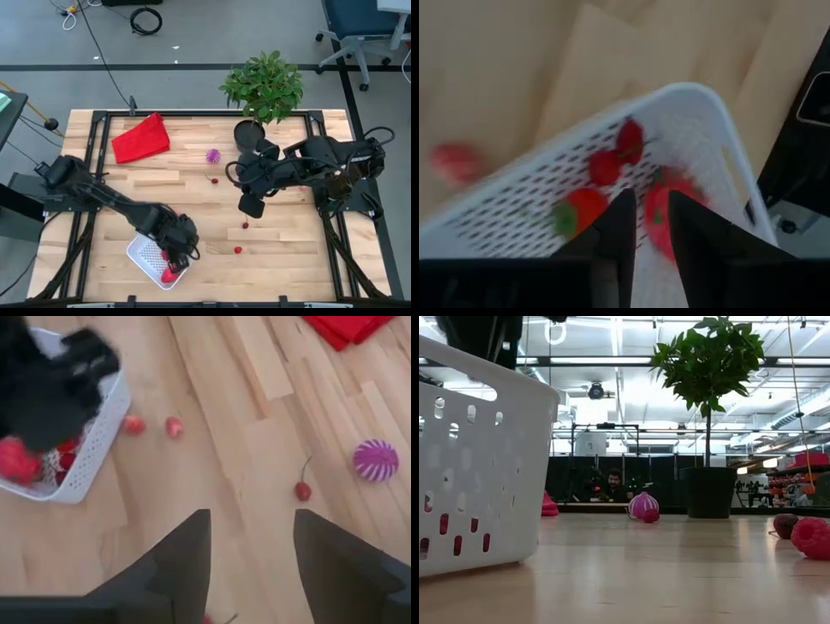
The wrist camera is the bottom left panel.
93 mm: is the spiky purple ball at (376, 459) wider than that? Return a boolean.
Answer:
false
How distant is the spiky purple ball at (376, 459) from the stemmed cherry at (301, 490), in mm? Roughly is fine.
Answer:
about 100 mm
